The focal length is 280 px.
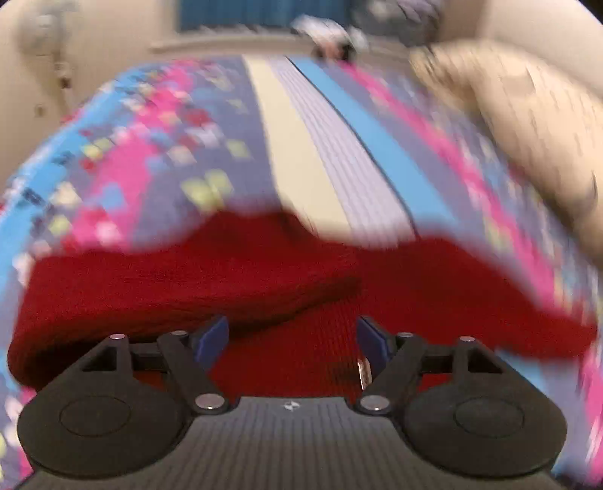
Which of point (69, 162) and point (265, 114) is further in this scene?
point (265, 114)

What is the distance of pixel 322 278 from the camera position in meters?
0.270

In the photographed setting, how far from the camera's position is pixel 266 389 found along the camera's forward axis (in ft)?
0.692

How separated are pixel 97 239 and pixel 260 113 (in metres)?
0.449

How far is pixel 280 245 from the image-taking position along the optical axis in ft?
1.018

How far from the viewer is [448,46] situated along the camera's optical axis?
136.8cm

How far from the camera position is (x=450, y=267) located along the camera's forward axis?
0.282 metres

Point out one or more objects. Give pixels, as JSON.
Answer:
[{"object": "white fan", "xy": [45, 29]}]

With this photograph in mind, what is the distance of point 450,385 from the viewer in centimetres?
6.1

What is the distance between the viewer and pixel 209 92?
66.3cm

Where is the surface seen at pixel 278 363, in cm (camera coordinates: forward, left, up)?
(22.7, 1.3, -9.5)

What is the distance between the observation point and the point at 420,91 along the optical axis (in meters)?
1.036

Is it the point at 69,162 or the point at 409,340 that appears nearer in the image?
the point at 409,340

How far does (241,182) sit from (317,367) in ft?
0.938

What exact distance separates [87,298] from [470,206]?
60.7 cm

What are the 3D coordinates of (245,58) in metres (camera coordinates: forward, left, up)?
(0.987, 0.206, 0.834)

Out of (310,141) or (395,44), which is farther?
(395,44)

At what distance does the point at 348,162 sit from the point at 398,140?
21.3cm
